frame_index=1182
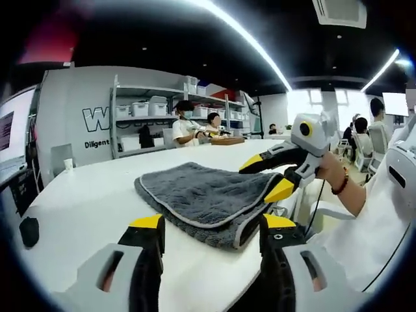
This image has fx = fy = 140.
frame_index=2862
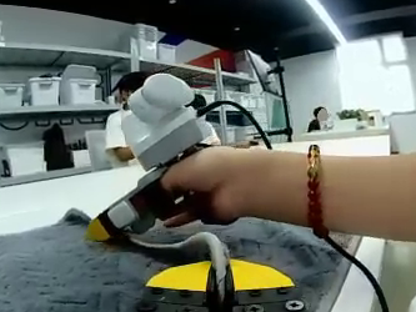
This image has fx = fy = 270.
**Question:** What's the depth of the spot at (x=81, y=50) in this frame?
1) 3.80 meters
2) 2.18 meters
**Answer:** 2

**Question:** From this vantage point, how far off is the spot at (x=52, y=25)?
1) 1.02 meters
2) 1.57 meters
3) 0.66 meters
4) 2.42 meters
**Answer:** 4

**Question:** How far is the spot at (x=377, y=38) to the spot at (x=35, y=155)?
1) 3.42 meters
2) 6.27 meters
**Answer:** 2

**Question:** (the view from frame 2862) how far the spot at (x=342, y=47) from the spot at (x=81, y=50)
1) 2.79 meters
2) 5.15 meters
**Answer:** 2

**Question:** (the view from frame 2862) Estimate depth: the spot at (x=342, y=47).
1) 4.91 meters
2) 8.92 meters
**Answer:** 1

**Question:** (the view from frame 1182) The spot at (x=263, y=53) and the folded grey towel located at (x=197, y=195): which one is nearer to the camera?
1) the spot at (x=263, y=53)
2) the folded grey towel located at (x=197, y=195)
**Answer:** 2

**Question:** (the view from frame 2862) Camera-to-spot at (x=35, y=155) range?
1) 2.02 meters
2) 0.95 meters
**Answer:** 1

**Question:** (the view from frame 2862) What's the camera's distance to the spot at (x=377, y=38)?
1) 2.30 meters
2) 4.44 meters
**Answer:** 2

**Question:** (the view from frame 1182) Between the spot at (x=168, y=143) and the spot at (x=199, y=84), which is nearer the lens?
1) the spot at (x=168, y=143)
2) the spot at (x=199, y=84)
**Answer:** 1

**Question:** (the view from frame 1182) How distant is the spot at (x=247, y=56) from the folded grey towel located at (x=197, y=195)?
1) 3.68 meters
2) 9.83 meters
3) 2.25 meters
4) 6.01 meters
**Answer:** 1

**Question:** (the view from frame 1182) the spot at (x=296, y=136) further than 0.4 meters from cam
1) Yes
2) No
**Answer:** 2

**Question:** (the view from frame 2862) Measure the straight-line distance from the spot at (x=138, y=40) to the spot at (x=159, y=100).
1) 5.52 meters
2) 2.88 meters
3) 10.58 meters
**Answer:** 2

